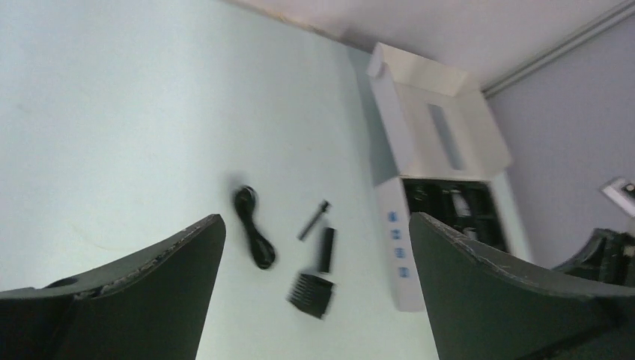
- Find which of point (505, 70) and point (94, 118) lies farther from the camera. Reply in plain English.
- Looking at point (505, 70) and point (94, 118), the one further back is point (505, 70).
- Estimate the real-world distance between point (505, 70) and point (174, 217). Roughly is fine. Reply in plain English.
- Between point (505, 70) and point (174, 217), the distance is 88 centimeters.
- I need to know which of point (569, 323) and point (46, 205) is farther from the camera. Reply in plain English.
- When point (569, 323) and point (46, 205) are compared by camera distance, the farther is point (46, 205).
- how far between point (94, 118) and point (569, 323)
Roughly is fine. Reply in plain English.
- From point (94, 118) to point (569, 323) it is 45 centimeters.
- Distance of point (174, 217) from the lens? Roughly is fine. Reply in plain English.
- The range from the camera to point (174, 217) is 38 centimeters.
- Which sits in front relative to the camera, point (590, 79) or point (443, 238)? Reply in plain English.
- Checking point (590, 79) against point (443, 238), the one with less depth is point (443, 238).
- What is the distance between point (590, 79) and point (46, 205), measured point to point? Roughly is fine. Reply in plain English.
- The distance of point (590, 79) from point (46, 205) is about 100 centimeters.
